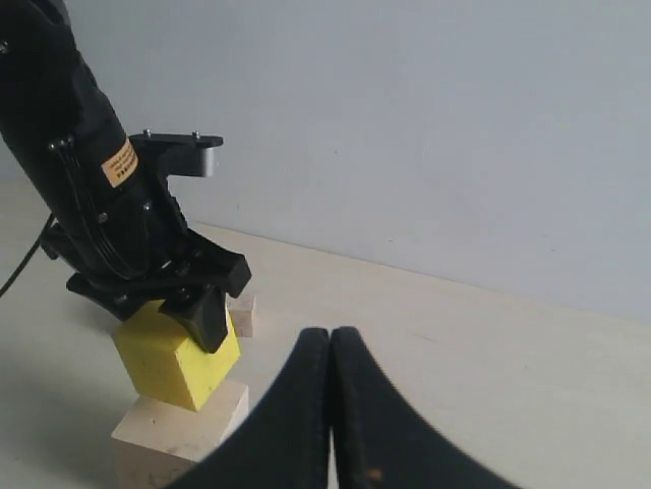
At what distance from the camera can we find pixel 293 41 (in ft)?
2.18

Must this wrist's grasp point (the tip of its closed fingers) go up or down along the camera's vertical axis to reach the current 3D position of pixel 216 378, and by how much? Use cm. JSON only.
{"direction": "down", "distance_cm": 8.3}

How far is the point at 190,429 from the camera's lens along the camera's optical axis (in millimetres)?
394

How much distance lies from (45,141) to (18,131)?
0.01m

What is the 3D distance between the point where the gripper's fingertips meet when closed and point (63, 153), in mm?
205

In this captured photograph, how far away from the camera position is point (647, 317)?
2.193 ft

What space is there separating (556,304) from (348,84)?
41.7cm

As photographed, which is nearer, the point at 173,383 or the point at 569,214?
the point at 173,383

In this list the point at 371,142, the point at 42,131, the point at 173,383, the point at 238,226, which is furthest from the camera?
the point at 238,226

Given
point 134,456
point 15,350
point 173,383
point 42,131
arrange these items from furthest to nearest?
point 15,350, point 134,456, point 173,383, point 42,131

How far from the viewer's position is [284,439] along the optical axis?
0.238 ft

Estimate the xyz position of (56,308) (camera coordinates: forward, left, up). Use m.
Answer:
(0.634, 0.335, -0.104)

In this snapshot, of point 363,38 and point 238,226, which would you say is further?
point 238,226

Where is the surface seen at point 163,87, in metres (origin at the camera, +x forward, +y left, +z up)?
(0.763, 0.243, 0.208)

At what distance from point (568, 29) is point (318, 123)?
321 millimetres

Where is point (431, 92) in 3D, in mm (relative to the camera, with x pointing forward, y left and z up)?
(634, -136, 167)

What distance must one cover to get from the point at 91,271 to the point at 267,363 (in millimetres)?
295

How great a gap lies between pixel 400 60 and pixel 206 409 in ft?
1.51

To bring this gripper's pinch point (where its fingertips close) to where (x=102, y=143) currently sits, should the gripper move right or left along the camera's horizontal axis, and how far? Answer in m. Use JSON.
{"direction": "left", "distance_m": 0.121}

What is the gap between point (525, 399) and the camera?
545 millimetres

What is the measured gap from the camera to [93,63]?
0.79 meters

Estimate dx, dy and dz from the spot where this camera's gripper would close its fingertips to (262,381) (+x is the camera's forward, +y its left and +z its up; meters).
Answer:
(0.425, 0.068, -0.136)

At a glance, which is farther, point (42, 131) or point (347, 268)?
point (347, 268)

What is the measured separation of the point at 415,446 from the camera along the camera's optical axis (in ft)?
0.23

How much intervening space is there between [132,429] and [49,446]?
0.13m

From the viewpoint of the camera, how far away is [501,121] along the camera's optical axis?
2.040 ft

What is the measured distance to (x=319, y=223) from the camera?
77.4 centimetres
